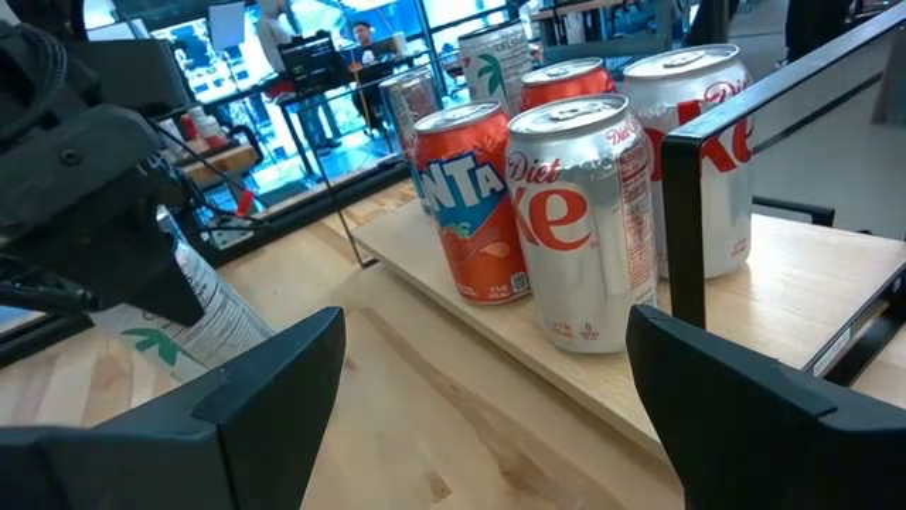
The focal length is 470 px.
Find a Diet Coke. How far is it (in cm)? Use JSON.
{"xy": [583, 213], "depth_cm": 20.4}
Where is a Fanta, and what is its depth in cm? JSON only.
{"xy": [470, 199], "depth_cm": 27.4}
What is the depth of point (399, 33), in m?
3.312
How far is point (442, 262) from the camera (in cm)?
39.7
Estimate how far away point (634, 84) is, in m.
0.232
